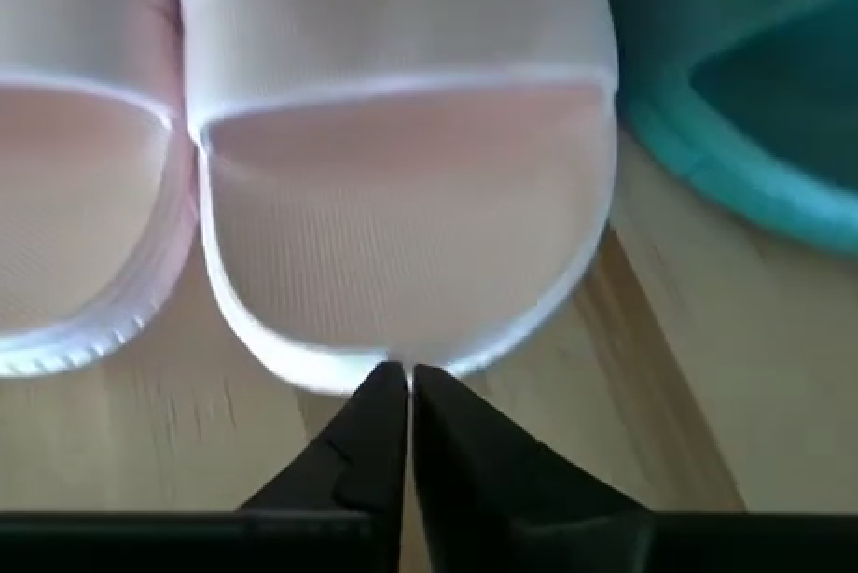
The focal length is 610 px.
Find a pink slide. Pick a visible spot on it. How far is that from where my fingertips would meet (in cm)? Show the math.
Where the fingertips would meet: at (418, 395), depth ≈ 11.0 cm
Pink slide: at (401, 69), depth ≈ 12.4 cm
Forward = object depth − fingertip depth = 12.4 − 11.0 = 1.4 cm
Right of the fingertips ≈ -0.2 cm
Down from the fingertips ≈ -6.4 cm
Straight-line distance = √(forward² + right² + down²) = √(1.4² + (-0.2)² + (-6.4)²) = 6.6 cm
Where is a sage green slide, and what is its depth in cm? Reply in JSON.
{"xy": [788, 41], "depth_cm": 15.4}
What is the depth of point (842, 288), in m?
0.15
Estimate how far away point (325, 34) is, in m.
0.12
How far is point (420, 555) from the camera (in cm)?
13.3
